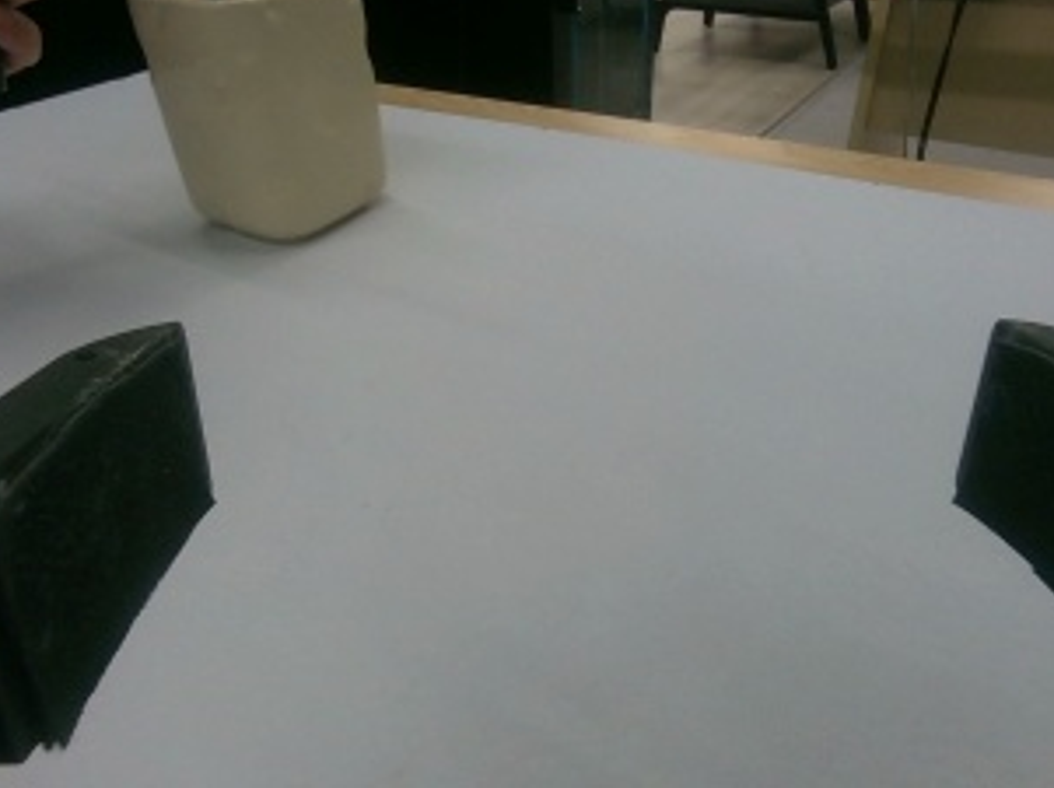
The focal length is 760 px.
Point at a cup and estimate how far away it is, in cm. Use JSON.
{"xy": [257, 54], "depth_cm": 30.9}
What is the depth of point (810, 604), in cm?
18.4
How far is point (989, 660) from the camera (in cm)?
16.8
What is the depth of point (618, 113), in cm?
202.1
